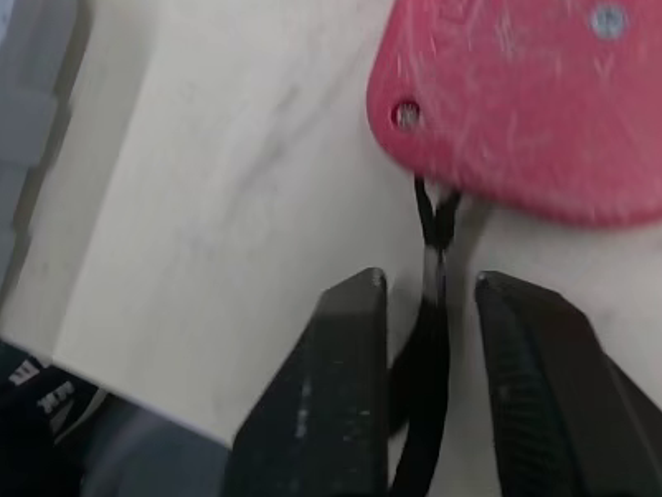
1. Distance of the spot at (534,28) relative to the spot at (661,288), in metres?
0.04 m
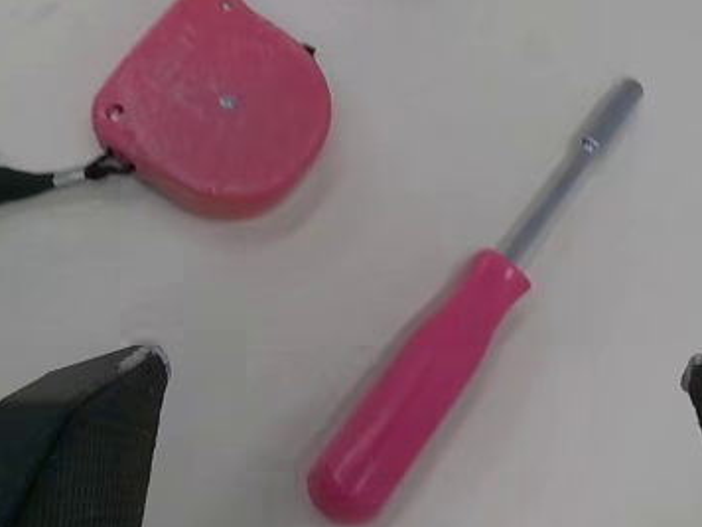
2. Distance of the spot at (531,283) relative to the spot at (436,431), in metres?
0.05 m
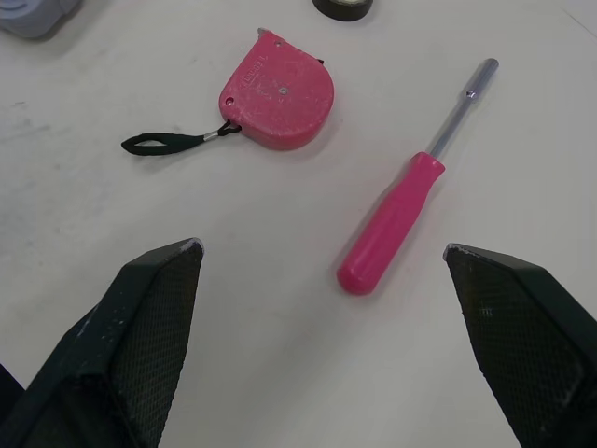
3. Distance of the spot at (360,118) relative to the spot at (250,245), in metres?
0.10 m
